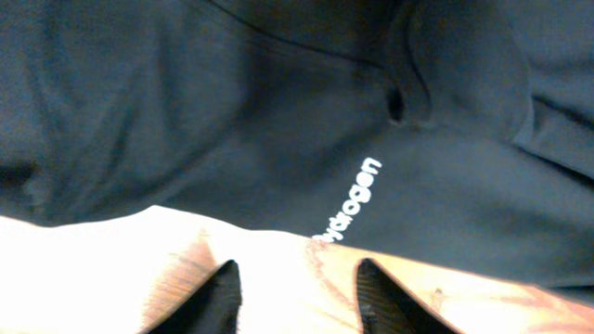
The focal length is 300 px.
The distance from the camera to the point at (563, 209) is 20.1 centimeters.
The point at (47, 78) has a depth from the camera of 13.7 centimeters.
The estimated depth of the point at (352, 40) from the camera is 14.9 centimeters.
Relative to the camera, the point at (57, 108) sits at a depth of 14.2 centimeters.
